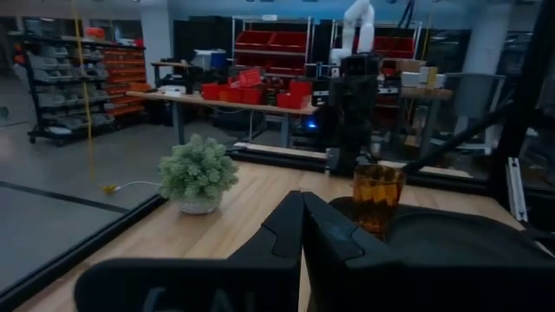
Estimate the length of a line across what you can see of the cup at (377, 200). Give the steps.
Physical size ≈ 7.4 cm
Opposite edges: (354, 193), (397, 206)
Size in the image = √((397 − 354)² + (206 − 193)²) = 45 px
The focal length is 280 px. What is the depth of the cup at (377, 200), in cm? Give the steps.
Depth = focal length × physical size ÷ size in the image = 280 × 7.4 ÷ 45 = 46.0 cm
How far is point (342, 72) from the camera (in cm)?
61.0
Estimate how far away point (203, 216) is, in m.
0.544
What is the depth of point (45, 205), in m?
2.204
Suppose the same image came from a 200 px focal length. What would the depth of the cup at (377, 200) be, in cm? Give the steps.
Depth = focal length × physical size ÷ size in the image = 200 × 7.4 ÷ 45 = 32.9 cm
